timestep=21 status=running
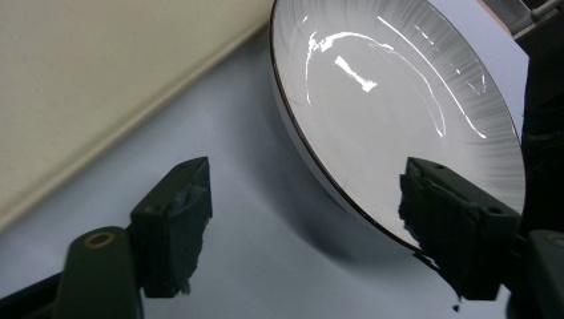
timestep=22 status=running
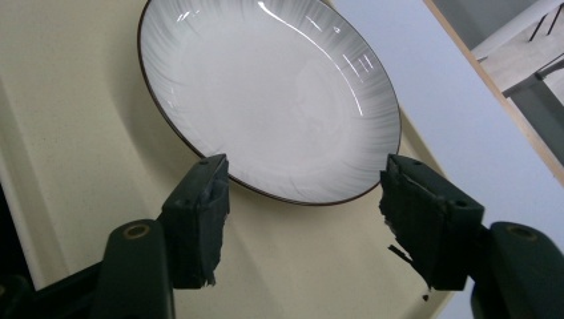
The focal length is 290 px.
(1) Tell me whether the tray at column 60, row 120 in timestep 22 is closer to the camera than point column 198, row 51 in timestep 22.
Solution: yes
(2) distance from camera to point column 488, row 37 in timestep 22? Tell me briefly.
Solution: Maybe 1.796 metres.
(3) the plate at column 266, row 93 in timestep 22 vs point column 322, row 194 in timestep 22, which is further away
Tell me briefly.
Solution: It's the plate at column 266, row 93 in timestep 22.
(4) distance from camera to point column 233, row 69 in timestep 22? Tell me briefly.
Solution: It's 0.200 metres away.
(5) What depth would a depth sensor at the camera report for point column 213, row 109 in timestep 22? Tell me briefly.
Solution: Somewhere near 0.179 metres.
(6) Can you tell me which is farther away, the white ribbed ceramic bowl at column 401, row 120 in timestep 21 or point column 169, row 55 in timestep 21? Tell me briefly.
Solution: Probably the white ribbed ceramic bowl at column 401, row 120 in timestep 21.
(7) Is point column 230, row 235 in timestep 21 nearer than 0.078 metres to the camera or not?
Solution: no
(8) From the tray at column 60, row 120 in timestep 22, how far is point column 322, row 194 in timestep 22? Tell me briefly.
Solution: approx 0.141 metres
